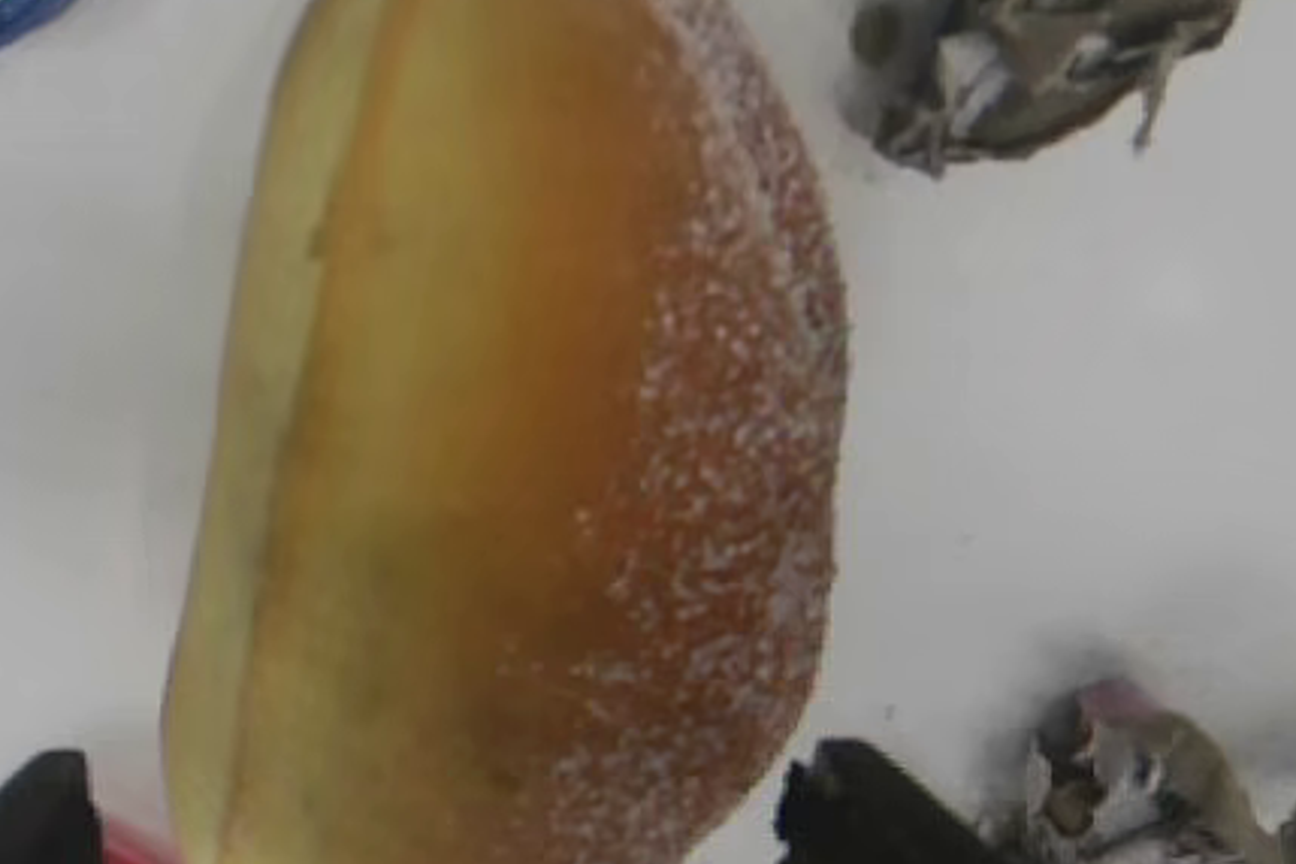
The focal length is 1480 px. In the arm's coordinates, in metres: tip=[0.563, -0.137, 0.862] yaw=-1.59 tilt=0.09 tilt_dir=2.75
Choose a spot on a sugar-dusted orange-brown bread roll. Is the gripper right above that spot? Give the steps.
Sugar-dusted orange-brown bread roll: pixel (502, 632)
Spot straight below the gripper: (439, 711)
Error right in the picture ≈ 0.005 m
Error up in the picture ≈ 0.009 m
Picture right, in the arm's axes = (cos(yaw), sin(yaw)) = (cos(-1.59), sin(-1.59)) = (-0.019, -1.000)
Picture up, in the arm's axes = (-sin(yaw), cos(yaw)) = (1.000, -0.019)
Move = error right * picture right + error up * picture up = 0.005 * (-0.019, -1.000) + 0.009 * (1.000, -0.019) = (0.009, -0.005) m
Goal = tip + move = (0.563, -0.137) + (0.009, -0.005) = (0.572, -0.142) m
Length of the move = sqrt(0.009^2 + (-0.005)^2) = 0.010 m
Lined up (within 0.02 m)? 0.010 < 0.02, so yes
